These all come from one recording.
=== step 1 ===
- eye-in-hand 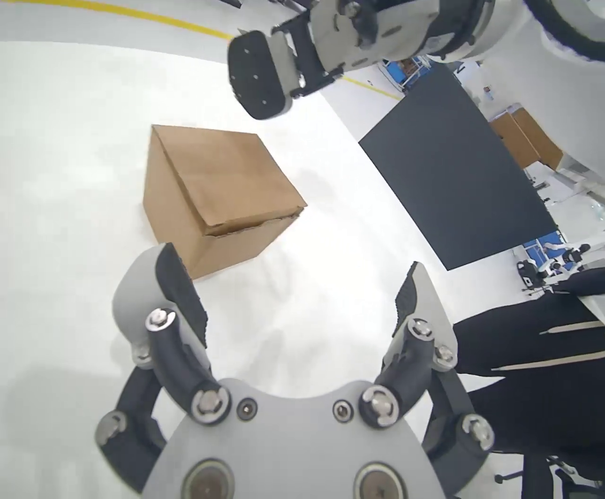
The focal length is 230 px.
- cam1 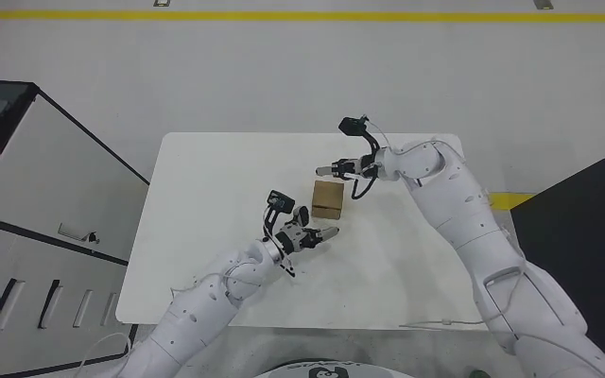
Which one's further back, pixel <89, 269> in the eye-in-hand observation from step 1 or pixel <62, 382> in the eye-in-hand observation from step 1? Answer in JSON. {"estimate": "pixel <89, 269> in the eye-in-hand observation from step 1"}
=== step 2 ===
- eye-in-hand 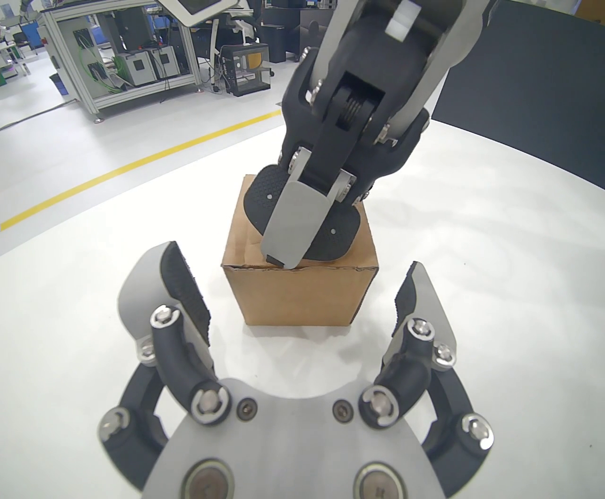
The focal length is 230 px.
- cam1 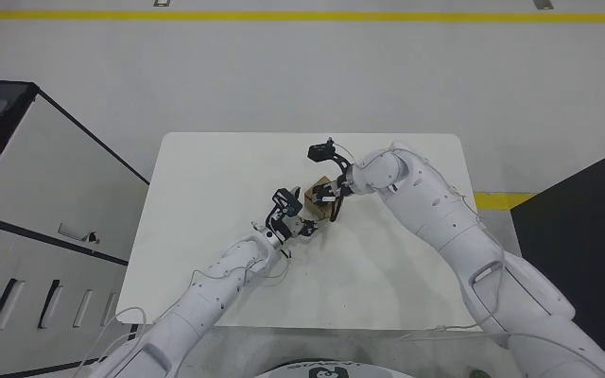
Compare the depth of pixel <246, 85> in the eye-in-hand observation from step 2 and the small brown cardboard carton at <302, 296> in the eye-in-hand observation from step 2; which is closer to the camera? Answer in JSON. {"estimate": "small brown cardboard carton at <302, 296> in the eye-in-hand observation from step 2"}
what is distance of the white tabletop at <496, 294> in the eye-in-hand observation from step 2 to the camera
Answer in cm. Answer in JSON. {"estimate_cm": 19.1}
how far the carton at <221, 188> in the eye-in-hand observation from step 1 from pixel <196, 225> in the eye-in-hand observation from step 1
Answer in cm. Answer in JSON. {"estimate_cm": 2.8}
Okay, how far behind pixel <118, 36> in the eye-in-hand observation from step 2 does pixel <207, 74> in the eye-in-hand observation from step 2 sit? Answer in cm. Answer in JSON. {"estimate_cm": 56.1}
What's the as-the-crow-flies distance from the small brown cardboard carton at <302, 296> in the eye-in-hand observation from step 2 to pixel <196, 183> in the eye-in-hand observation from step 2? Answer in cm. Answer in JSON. {"estimate_cm": 24.5}
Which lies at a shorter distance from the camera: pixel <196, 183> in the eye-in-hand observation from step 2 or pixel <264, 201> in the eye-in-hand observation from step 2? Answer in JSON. {"estimate": "pixel <264, 201> in the eye-in-hand observation from step 2"}
